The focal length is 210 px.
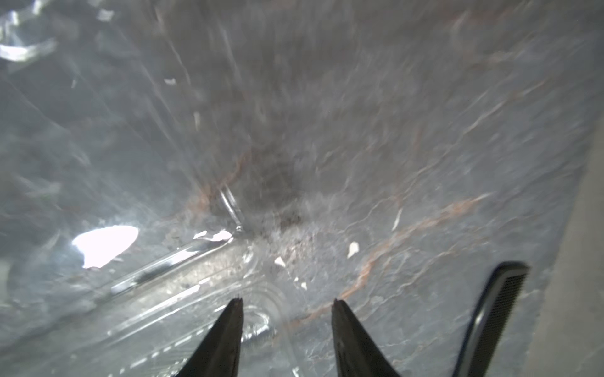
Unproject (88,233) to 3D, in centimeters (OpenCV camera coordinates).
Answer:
(-9.8, 2.0, 10.2)

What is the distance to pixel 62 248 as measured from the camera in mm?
102

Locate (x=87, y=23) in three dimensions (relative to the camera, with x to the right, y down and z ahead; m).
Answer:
(-0.077, -0.059, 0.080)

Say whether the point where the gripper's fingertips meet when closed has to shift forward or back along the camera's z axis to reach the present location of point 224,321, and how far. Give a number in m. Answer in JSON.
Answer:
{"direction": "back", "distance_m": 0.027}

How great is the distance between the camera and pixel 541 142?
14.3 centimetres

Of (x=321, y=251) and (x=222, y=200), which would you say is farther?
(x=321, y=251)

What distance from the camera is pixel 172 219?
4.27 inches

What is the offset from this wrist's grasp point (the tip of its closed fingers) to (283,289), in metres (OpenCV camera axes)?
(-0.005, 0.009, 0.040)

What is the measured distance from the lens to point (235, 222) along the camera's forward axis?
0.379 feet

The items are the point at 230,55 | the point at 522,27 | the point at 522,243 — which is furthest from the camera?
the point at 522,243

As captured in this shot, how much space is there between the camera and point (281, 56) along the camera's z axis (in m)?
0.097

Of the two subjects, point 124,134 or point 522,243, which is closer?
point 124,134

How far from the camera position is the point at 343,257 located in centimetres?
13.7

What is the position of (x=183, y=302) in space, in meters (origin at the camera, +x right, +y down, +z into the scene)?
(-0.062, 0.062, 0.124)

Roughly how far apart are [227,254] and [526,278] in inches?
9.70

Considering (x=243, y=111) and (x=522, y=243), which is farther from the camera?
(x=522, y=243)

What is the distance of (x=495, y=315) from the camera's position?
18.5 cm

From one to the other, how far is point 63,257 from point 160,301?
0.163 feet

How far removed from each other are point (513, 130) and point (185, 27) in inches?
7.65

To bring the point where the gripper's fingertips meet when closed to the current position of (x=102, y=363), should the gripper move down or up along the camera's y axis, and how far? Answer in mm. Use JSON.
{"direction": "down", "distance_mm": 46}

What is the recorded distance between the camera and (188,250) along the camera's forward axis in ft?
0.377

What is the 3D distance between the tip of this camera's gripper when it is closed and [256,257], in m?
0.038

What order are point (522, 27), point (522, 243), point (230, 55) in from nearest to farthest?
point (230, 55), point (522, 27), point (522, 243)

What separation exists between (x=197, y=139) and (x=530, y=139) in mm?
207

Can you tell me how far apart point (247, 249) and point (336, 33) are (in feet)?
0.369

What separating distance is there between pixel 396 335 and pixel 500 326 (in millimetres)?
106

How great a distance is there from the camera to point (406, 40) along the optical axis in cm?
10.6
